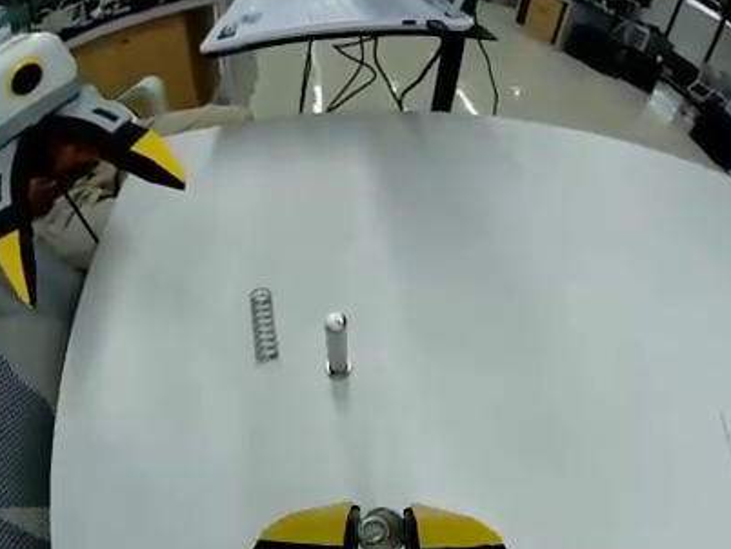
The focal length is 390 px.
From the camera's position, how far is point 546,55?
357.7 cm

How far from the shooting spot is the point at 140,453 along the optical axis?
20.0cm

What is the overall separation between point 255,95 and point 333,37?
2.214m

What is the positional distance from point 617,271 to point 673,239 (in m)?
0.159

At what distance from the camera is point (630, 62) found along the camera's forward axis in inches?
134.46

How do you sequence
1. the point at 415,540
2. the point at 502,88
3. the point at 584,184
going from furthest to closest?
the point at 502,88 → the point at 584,184 → the point at 415,540

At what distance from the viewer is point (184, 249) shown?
12.18 inches

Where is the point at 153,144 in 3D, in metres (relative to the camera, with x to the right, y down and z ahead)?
(-0.135, -0.089, 0.212)

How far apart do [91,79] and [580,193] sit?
7.166 ft

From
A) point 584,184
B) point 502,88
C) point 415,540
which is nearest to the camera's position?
point 415,540

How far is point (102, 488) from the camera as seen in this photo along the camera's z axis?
7.11 inches

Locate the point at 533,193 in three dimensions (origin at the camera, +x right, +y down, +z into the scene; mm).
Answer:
(180, -93, 384)

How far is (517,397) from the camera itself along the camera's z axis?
239 millimetres

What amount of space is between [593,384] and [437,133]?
0.332m

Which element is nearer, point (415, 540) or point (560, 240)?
point (415, 540)

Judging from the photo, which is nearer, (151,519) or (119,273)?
(151,519)

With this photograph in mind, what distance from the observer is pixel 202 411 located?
222 mm

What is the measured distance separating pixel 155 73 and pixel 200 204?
178.9 cm

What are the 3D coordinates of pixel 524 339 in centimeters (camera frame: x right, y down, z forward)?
(11.9, 4.6, 26.8)

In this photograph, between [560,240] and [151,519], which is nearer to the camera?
[151,519]

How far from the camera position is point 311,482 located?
0.651ft

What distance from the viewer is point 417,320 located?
0.274m

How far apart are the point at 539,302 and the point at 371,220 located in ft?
0.518
